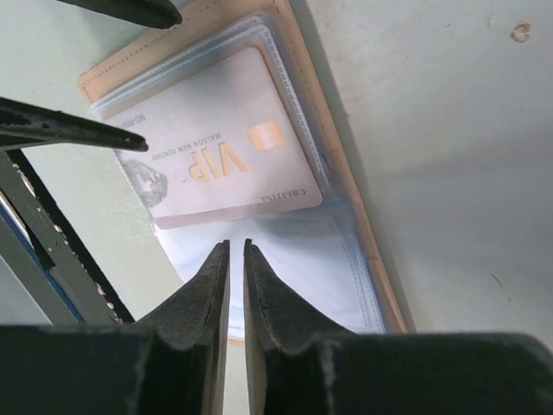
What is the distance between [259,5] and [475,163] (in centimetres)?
7.7

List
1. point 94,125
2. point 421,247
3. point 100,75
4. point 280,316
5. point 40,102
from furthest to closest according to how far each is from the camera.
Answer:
1. point 40,102
2. point 100,75
3. point 421,247
4. point 94,125
5. point 280,316

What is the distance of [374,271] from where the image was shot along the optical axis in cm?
14.9

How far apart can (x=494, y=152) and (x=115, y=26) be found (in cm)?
13.7

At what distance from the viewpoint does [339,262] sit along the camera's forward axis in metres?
0.151

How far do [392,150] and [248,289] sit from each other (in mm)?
62

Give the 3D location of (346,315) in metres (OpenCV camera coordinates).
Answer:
(0.028, 0.043, 0.162)

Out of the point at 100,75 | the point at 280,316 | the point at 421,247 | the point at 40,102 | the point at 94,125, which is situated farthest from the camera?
the point at 40,102

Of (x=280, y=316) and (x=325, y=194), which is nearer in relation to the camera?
(x=280, y=316)

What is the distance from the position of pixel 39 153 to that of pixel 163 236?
0.103 meters

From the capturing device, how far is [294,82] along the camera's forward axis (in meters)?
0.124

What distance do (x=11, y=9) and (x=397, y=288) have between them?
0.205 m

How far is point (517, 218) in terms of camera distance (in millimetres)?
119

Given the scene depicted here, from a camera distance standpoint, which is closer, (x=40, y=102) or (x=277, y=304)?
(x=277, y=304)

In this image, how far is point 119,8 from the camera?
0.105 m

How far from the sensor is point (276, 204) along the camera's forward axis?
0.484 ft

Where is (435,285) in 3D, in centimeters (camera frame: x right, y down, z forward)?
(5.5, 2.7, 14.4)

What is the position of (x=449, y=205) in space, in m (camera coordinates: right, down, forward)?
(0.053, -0.001, 0.126)

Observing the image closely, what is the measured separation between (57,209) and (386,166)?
0.697ft

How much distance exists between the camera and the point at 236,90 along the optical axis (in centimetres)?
13.1

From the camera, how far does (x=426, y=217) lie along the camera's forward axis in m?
0.132

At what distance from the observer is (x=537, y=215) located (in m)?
0.116

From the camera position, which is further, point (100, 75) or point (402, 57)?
point (100, 75)
